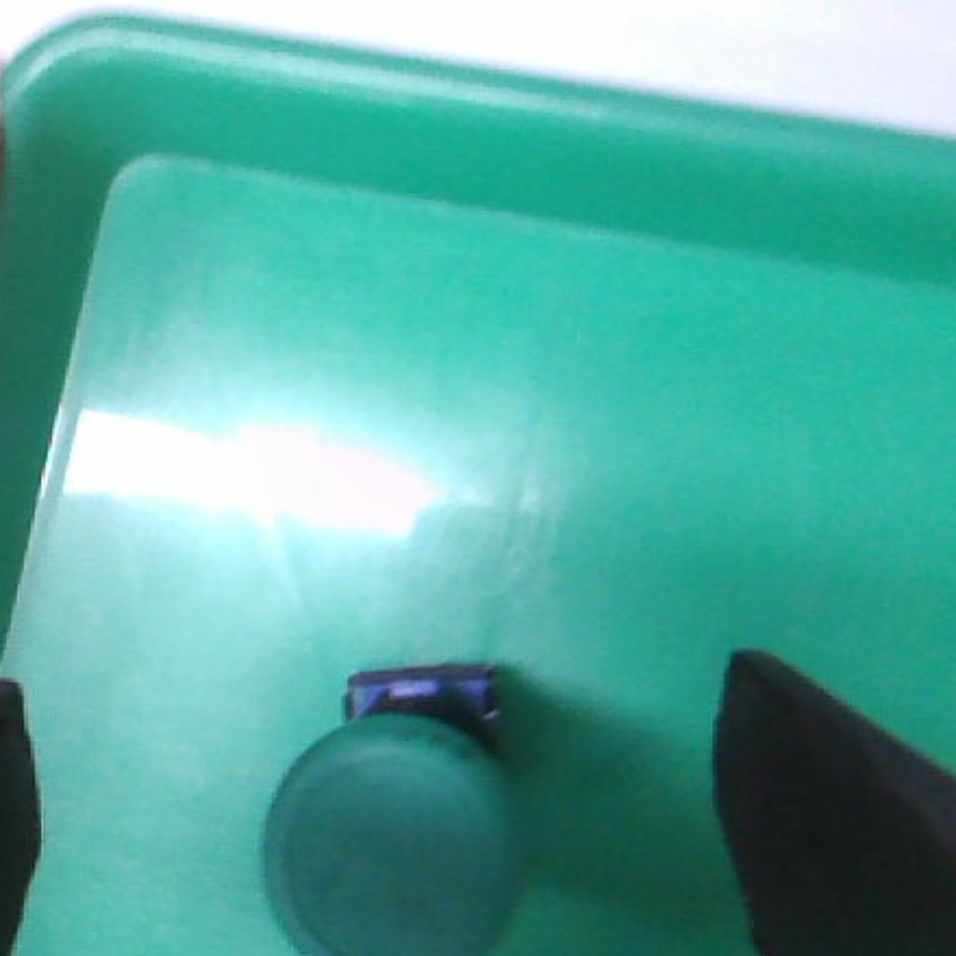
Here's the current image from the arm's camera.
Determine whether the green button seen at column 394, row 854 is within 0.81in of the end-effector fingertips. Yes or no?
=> No
